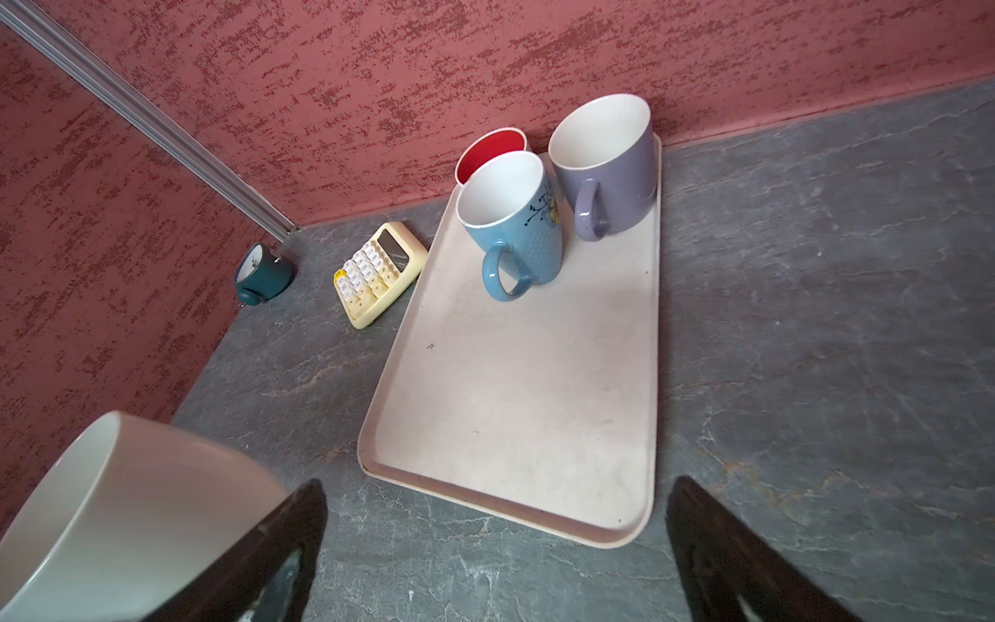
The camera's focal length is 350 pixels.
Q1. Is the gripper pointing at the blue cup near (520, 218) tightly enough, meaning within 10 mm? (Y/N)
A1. N

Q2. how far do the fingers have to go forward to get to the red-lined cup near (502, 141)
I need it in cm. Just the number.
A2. 36.1

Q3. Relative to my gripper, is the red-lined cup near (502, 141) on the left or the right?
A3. right

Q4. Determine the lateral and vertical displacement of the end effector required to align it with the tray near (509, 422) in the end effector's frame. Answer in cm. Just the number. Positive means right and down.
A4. [+1.8, +13.2]

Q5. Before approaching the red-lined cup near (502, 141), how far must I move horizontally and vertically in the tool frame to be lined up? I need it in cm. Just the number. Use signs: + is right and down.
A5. [+1.8, -6.2]

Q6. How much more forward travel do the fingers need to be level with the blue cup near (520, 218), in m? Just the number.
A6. 0.210

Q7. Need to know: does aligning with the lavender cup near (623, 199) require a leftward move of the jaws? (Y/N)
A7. N

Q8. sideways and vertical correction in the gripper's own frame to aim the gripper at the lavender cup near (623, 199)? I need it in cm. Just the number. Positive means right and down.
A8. [+12.0, -2.4]

